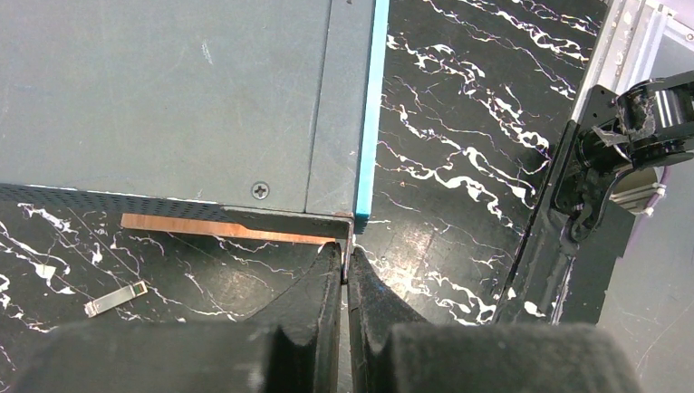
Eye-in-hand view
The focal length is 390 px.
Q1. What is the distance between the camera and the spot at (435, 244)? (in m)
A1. around 0.459 m

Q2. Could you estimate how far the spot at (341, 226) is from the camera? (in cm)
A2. around 12.7 cm

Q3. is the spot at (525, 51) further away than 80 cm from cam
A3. nope

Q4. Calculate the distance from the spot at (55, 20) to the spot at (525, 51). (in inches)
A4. around 22.0 in

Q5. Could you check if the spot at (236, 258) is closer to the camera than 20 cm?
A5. nope

